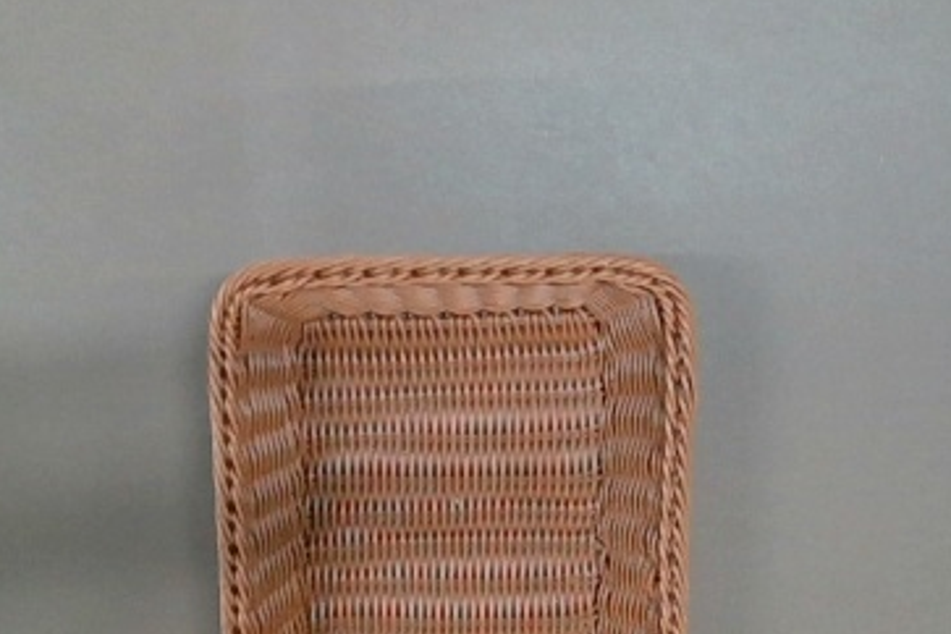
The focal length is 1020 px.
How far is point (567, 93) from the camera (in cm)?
54.3
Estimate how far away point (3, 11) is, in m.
0.530
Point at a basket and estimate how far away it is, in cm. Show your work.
Position in the image: (454, 438)
Endpoints: (223, 569), (685, 569)
Size in pixels = 685 - 223 = 462 px
Actual size ≈ 23.8 cm
Distance = focal length * actual size / size in pixels = 1020 * 23.8 / 462 = 52.5 cm
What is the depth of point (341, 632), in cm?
57.5
